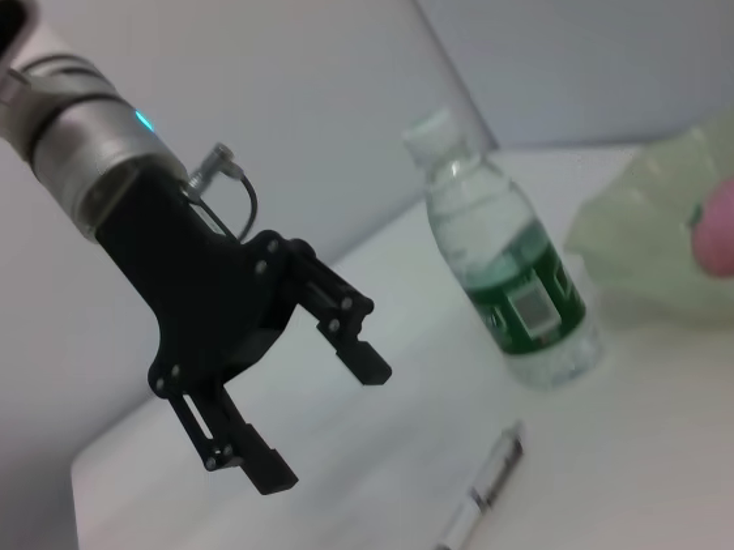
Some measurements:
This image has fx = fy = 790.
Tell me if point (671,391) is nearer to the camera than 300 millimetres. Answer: No.
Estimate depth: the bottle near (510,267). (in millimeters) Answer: Approximately 440 millimetres.
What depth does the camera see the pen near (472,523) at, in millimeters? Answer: Approximately 400 millimetres.
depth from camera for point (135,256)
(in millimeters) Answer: Approximately 369 millimetres.
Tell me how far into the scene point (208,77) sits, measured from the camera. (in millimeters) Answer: Approximately 849 millimetres.
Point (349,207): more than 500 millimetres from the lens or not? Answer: Yes.
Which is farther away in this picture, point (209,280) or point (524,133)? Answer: Point (524,133).
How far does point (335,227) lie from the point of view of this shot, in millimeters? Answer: Approximately 929 millimetres.
